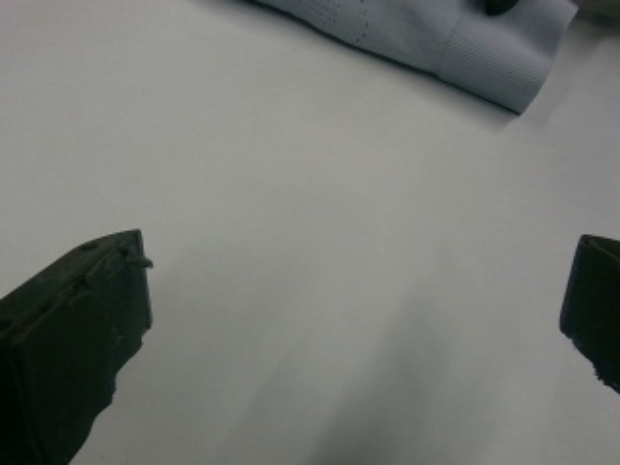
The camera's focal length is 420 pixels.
Prompt: Which sits in front relative to the camera, the point at (212, 371) or the point at (90, 92)?
Response: the point at (212, 371)

Prompt: What is the distance between the camera and the point at (469, 433)?
Response: approximately 13.8cm

Prompt: Which would the camera see as farther away: the point at (448, 179) or the point at (33, 186)?
Response: the point at (448, 179)

Prompt: i need the depth for the point at (310, 312)
Response: approximately 15.8cm

Prompt: Need depth of the point at (557, 276) from the camera.
Response: approximately 18.0cm

